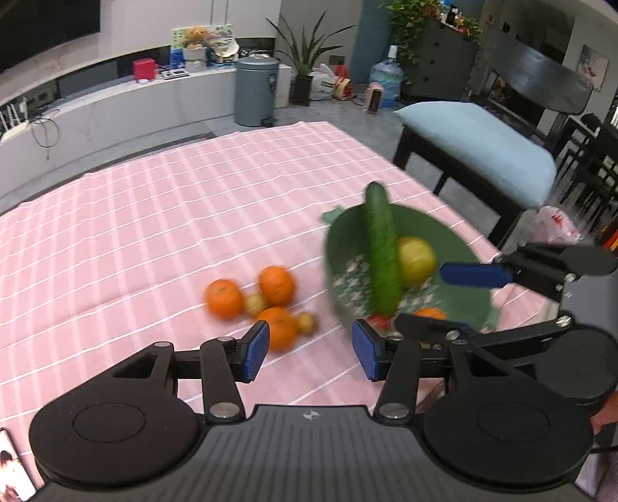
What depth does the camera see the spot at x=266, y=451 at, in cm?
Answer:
Roughly 4.6 cm.
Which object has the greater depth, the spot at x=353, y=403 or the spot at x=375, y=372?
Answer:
The spot at x=353, y=403 is the farther one.
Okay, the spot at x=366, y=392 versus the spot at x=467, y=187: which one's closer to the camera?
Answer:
It's the spot at x=366, y=392.
